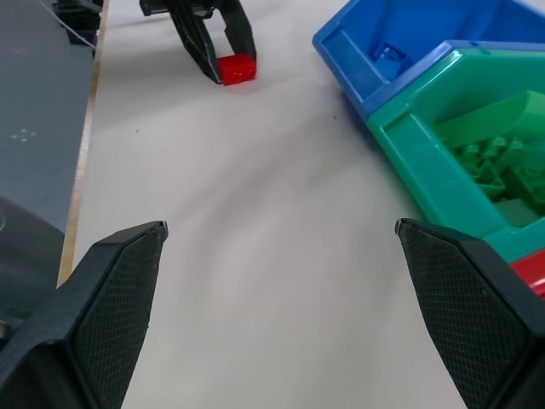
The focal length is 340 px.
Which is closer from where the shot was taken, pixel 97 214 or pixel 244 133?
pixel 97 214

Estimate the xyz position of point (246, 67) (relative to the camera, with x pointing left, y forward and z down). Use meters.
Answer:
(0.019, 0.293, -0.118)

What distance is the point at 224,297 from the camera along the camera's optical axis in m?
0.171

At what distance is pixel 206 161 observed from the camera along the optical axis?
23.4 cm

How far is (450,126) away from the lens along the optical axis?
0.222 m

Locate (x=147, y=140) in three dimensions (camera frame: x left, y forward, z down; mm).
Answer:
(87, 242, -45)

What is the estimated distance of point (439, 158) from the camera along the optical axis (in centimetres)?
19.6

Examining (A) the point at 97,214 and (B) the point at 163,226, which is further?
(A) the point at 97,214

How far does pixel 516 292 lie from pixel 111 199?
0.666 ft

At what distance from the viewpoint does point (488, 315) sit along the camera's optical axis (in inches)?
2.48

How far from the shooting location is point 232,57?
295 mm

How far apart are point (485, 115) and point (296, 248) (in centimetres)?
13.9

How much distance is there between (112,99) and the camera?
26.8 cm

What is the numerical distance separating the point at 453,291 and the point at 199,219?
5.97 inches

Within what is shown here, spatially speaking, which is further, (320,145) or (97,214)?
(320,145)

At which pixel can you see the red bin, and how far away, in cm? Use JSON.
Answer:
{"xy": [531, 272], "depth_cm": 15.6}

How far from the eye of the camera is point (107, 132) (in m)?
0.243

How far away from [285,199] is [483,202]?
110 millimetres

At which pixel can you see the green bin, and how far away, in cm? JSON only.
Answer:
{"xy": [442, 170], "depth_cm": 19.4}
